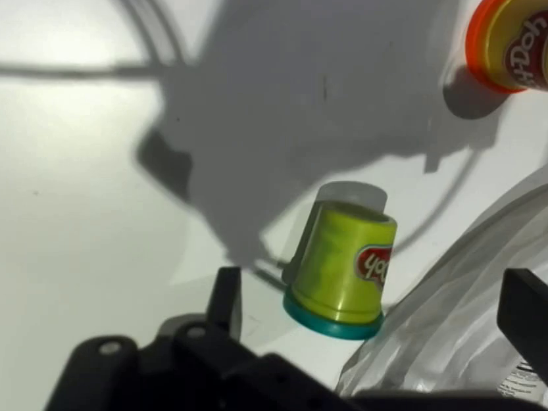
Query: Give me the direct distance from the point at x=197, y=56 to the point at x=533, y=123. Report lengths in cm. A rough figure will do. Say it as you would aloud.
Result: eighteen centimetres
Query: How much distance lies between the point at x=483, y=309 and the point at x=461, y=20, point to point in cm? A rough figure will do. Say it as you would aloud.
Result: fourteen centimetres
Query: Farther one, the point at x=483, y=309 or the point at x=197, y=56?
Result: the point at x=483, y=309
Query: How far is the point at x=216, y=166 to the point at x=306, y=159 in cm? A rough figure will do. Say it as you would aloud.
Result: four centimetres
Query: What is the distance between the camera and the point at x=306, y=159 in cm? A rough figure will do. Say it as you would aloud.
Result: twenty-three centimetres
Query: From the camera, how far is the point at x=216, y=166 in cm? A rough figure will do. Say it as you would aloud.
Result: twenty-two centimetres
